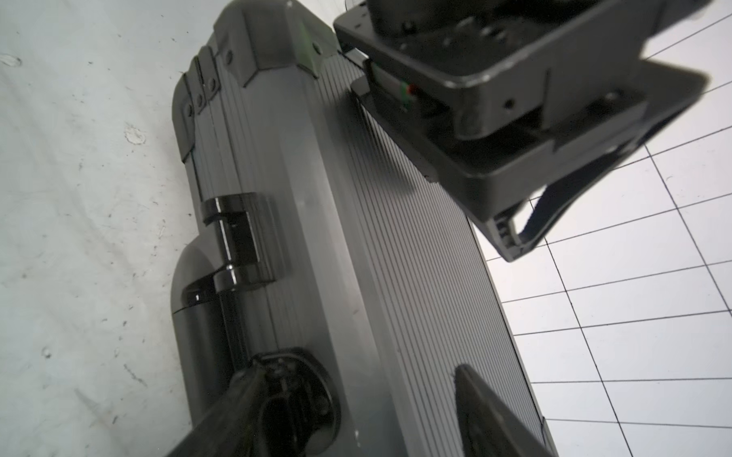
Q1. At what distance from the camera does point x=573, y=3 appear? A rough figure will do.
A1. 6cm.

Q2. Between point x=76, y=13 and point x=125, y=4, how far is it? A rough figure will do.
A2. 3cm.

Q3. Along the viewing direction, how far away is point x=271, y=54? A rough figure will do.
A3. 11cm.

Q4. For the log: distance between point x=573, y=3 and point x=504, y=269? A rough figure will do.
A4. 52cm.

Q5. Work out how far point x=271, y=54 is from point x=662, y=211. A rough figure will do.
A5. 57cm.

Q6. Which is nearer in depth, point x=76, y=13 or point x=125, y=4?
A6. Point x=76, y=13.

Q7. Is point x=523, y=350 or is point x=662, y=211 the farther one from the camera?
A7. Point x=523, y=350.

